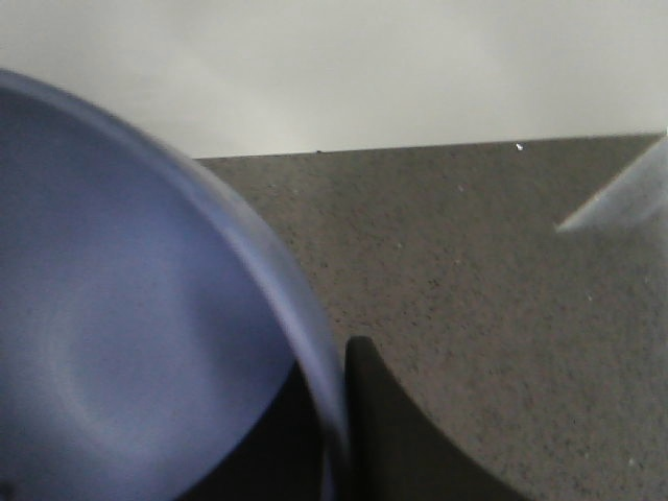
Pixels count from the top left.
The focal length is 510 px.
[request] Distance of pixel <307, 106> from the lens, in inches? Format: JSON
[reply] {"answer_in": 17.1}
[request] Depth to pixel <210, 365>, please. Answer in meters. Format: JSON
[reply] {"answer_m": 0.156}
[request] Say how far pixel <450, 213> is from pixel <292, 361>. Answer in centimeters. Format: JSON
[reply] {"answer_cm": 34.7}
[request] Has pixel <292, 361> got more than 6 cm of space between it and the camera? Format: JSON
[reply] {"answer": true}
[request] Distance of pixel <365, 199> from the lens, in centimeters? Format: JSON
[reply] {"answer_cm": 45.6}
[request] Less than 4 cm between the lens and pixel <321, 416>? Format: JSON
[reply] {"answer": false}
